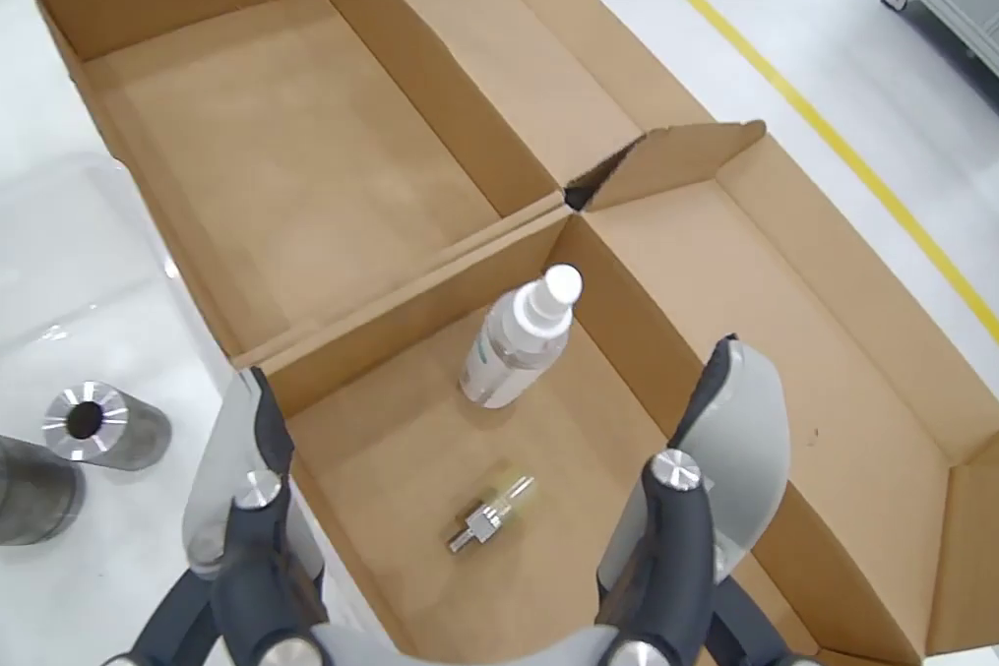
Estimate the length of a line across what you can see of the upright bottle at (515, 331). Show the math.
True size ≈ 4.1 cm
Edge pixels: (485, 316), (561, 354)
Apparent size = √((561 - 485)² + (354 - 316)²) = 85 px
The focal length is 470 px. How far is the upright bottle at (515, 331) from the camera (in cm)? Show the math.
Depth = focal length · true size / apparent size = 470 · 4.1 / 85 = 22.7 cm
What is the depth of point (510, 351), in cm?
21.7
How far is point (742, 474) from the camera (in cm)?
8.8
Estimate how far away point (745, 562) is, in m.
0.30
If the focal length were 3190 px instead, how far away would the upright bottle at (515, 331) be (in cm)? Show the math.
Depth = focal length · true size / apparent size = 3190 · 4.1 / 85 = 153.9 cm
